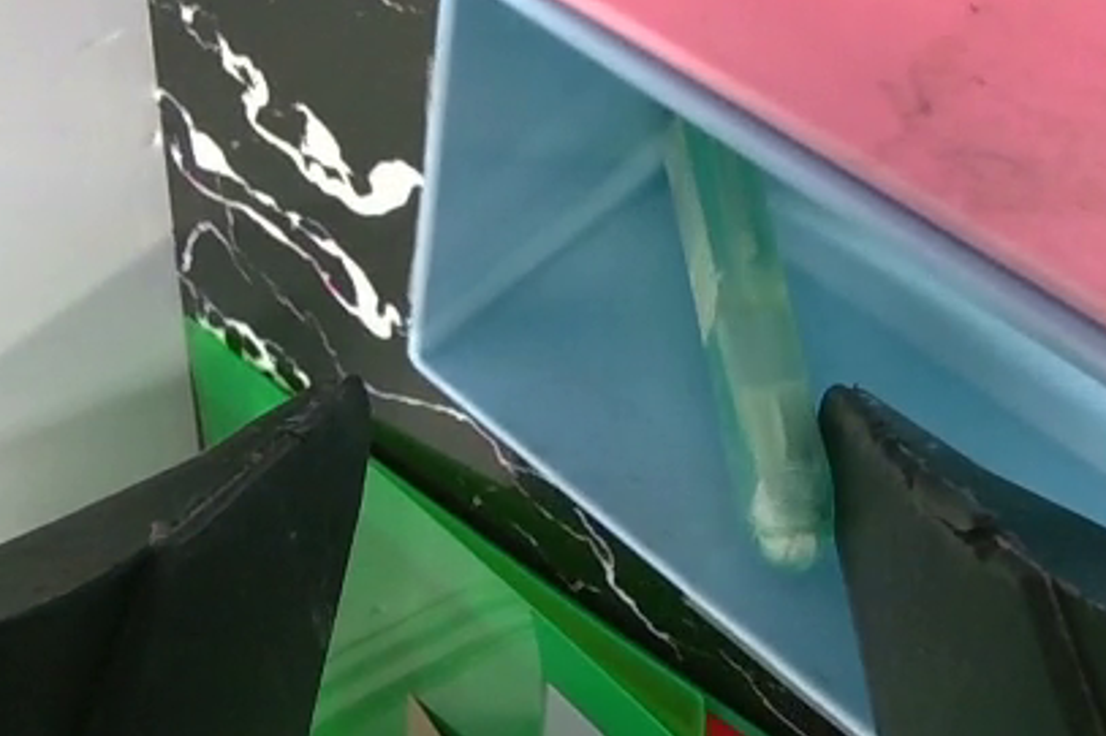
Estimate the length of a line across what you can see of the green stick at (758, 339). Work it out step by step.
Actual span ≈ 1.4 cm
Opposite edges: (706, 352), (796, 331)
Apparent span = √((796 - 706)² + (352 - 331)²) = 92 px
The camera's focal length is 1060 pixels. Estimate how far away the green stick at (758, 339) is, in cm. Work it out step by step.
Depth = focal length × actual span / apparent span = 1060 × 1.4 / 92 = 16.1 cm
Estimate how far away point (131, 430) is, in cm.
39.7
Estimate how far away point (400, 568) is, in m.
0.343
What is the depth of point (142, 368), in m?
0.387
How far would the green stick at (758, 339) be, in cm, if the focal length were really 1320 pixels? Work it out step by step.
Depth = focal length × actual span / apparent span = 1320 × 1.4 / 92 = 20.1 cm
